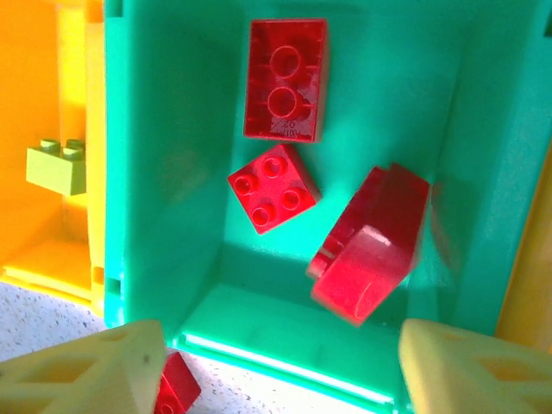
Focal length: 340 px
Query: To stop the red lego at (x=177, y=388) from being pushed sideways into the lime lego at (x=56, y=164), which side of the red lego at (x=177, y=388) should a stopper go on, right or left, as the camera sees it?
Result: left
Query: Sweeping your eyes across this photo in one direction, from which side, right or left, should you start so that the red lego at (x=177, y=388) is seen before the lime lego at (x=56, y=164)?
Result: right
